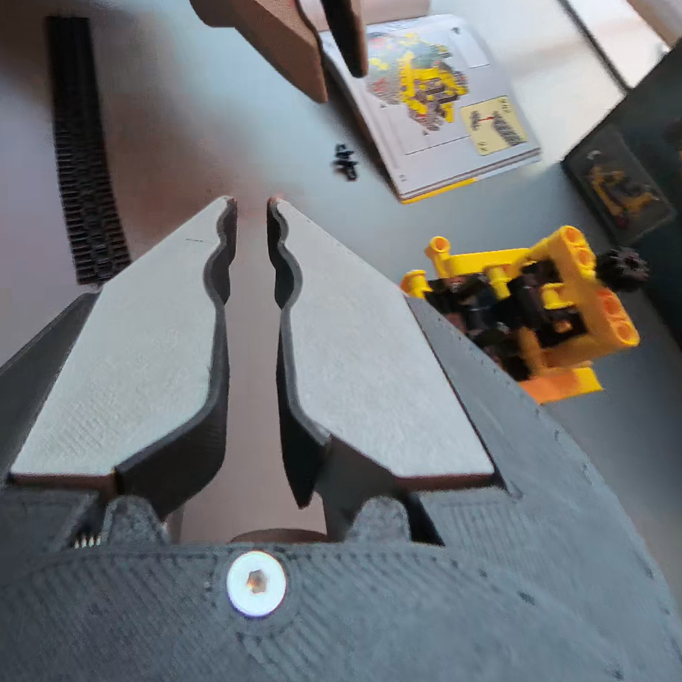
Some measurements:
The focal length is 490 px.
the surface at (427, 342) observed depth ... 9.1 cm.
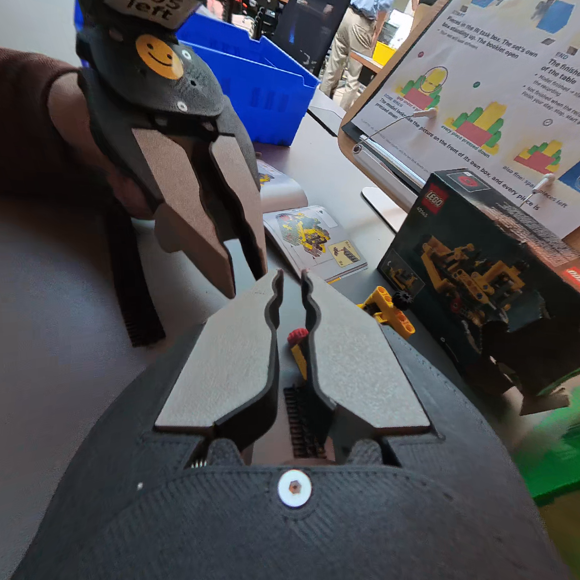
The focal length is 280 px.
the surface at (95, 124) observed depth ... 14.0 cm.
